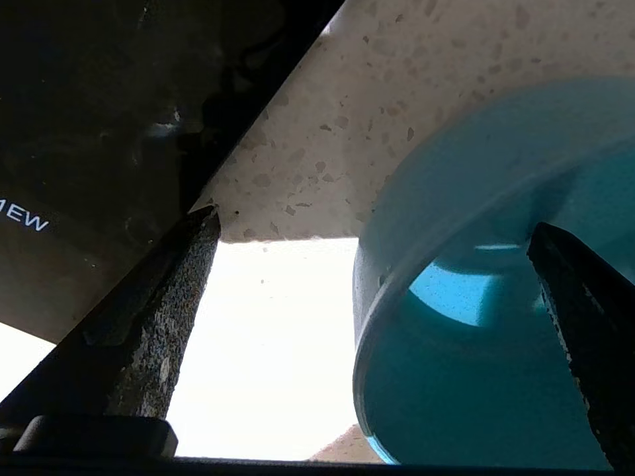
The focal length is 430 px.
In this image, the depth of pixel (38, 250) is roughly 12.8 cm.
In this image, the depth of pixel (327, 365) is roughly 18.0 cm.
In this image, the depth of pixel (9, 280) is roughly 13.2 cm.
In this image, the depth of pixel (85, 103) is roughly 10.8 cm.
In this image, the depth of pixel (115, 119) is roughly 11.0 cm.
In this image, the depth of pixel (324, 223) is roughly 14.3 cm.
